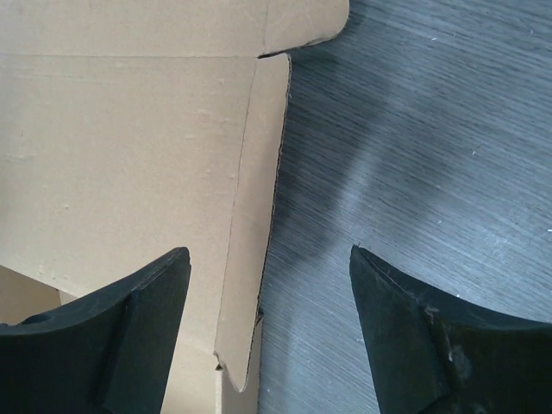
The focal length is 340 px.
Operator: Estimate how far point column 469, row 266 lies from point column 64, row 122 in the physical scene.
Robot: 29 centimetres.
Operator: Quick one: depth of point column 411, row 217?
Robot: 19 centimetres.
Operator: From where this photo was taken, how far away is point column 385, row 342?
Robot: 10 centimetres.
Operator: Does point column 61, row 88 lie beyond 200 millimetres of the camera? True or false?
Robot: True.
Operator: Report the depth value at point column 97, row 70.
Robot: 24 centimetres.
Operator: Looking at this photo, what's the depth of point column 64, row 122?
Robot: 26 centimetres.
